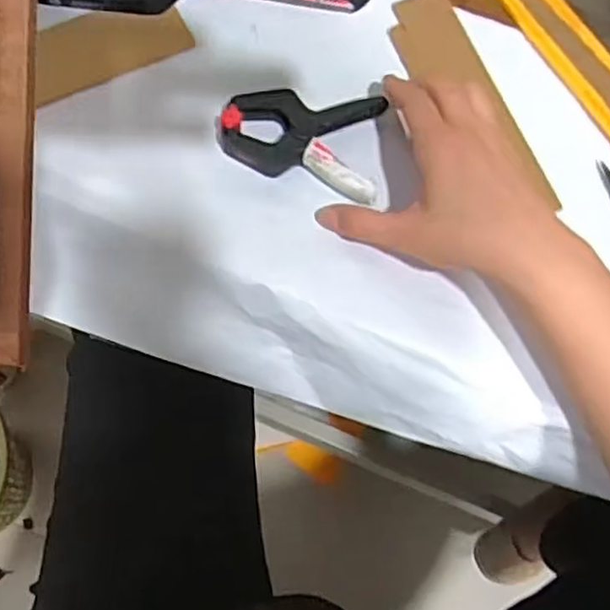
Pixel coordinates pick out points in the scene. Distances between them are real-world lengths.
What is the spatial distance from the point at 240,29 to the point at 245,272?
7.30 inches

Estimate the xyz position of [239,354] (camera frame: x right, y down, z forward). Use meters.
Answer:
(-0.046, 0.035, 0.465)

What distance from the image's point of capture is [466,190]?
1.298 feet

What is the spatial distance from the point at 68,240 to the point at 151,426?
19.3 centimetres

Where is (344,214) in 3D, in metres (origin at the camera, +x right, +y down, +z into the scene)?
(0.024, -0.057, 0.434)

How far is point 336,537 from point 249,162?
0.790m

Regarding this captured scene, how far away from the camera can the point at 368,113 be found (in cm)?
46.9

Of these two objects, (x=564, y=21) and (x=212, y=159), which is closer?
(x=212, y=159)

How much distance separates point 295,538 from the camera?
1.088m

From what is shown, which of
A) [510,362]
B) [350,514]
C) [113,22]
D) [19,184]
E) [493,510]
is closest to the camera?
[19,184]

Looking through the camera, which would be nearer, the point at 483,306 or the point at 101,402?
the point at 483,306

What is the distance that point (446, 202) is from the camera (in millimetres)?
399

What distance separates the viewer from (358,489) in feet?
3.571

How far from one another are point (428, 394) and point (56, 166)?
0.291 meters

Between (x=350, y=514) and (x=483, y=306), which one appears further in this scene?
(x=350, y=514)

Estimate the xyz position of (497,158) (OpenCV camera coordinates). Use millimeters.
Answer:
(109, -83, 402)

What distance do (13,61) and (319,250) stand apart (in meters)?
0.271

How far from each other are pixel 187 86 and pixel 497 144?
209mm

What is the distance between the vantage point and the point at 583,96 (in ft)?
1.659

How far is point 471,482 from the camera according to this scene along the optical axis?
983 mm

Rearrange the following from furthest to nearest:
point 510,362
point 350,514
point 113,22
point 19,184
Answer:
point 350,514
point 113,22
point 510,362
point 19,184

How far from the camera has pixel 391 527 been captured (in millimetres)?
1070

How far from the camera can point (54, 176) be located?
445mm
